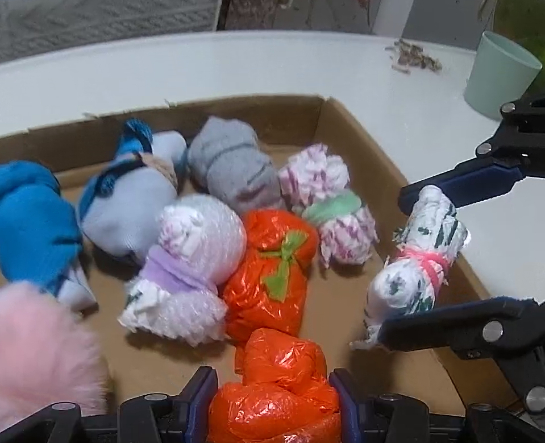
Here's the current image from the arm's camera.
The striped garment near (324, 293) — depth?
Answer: not visible
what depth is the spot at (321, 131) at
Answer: approximately 288 millimetres
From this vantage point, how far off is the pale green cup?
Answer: approximately 393 millimetres
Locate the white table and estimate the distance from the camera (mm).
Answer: (220, 61), 399 millimetres
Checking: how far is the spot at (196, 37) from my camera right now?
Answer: approximately 434 millimetres
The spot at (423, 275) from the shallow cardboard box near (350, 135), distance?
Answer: approximately 129 millimetres
